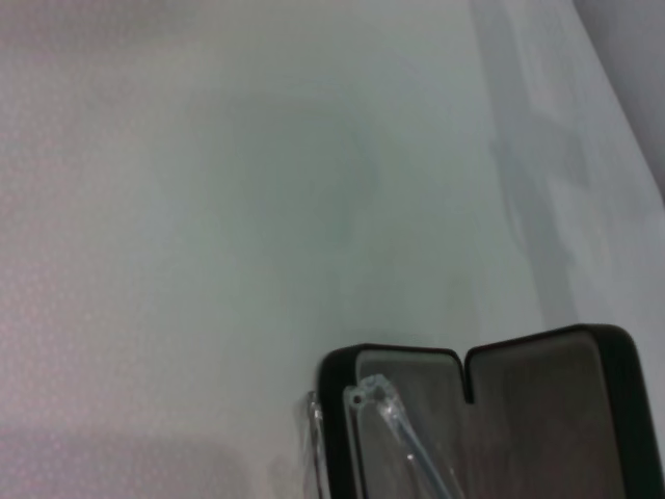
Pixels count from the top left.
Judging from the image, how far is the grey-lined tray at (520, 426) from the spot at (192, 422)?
11 cm
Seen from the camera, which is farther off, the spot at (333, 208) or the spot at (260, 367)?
the spot at (333, 208)
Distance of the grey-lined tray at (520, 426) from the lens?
20 cm
